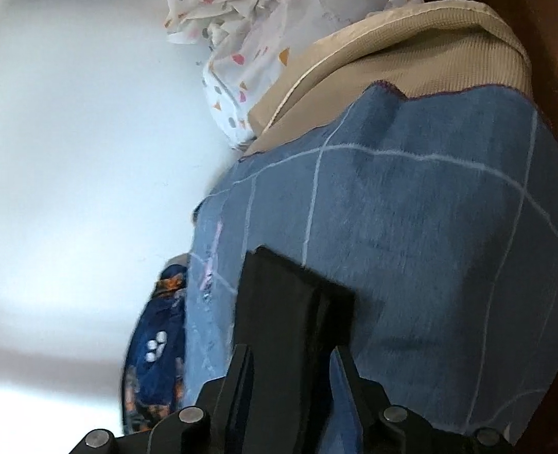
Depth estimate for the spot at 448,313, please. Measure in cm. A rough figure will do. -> 11 cm
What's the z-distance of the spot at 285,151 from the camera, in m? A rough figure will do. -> 0.27 m
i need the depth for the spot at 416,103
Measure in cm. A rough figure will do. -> 17 cm
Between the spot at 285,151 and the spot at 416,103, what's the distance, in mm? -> 129 mm
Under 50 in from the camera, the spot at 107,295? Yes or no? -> yes
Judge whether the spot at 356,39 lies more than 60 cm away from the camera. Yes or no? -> no
